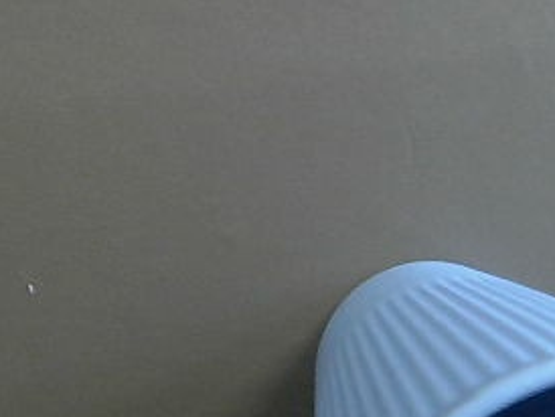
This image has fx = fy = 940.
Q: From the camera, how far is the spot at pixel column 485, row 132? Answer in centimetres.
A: 23.6 centimetres
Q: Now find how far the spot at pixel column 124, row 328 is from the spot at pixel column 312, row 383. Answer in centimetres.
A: 4.9 centimetres
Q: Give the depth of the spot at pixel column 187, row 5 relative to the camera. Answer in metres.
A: 0.223 metres
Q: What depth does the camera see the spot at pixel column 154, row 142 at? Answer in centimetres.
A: 22.8 centimetres
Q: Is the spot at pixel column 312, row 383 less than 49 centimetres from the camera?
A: yes
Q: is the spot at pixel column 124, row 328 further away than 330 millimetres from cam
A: no
